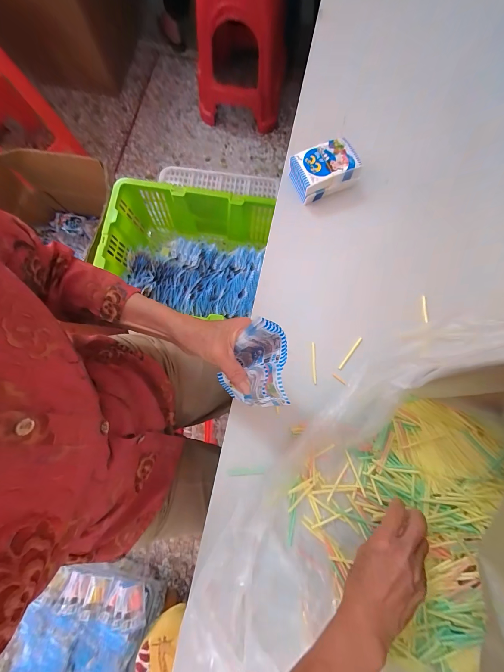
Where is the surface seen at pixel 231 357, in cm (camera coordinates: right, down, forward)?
(-2.3, 2.5, 31.2)

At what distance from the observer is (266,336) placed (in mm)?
296

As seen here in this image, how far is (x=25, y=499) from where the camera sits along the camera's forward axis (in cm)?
21.2

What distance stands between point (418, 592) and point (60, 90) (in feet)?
6.273

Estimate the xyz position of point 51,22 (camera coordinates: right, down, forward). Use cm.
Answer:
(-75.0, -116.9, 99.8)

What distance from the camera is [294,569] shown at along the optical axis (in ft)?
1.191

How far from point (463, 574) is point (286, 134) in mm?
1508

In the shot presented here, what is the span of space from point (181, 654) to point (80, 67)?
71.86 inches

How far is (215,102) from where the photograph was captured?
114.5cm

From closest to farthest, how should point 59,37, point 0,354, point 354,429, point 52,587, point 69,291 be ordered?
point 0,354, point 69,291, point 354,429, point 52,587, point 59,37

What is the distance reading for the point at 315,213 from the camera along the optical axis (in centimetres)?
48.7

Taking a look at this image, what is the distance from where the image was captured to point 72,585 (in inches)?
32.19

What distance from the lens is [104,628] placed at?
78.1cm

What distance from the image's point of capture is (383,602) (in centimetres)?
27.8

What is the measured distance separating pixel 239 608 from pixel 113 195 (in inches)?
32.92

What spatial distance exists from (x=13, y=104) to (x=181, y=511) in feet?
5.496

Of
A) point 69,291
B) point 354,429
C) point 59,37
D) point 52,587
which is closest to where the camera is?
point 69,291

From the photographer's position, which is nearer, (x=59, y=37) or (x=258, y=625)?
(x=258, y=625)

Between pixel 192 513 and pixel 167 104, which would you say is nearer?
pixel 192 513

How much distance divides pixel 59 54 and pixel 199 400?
1530 mm

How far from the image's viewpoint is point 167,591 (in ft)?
3.126

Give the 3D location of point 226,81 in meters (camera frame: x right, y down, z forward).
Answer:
(-0.099, -0.983, 1.032)

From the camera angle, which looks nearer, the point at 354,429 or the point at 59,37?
the point at 354,429
